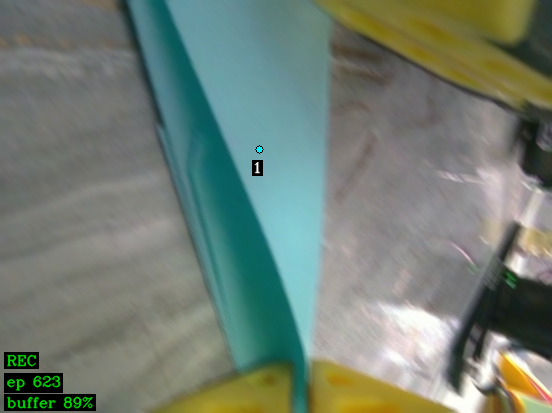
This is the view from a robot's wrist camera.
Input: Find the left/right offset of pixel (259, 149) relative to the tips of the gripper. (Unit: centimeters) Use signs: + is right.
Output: -0.7
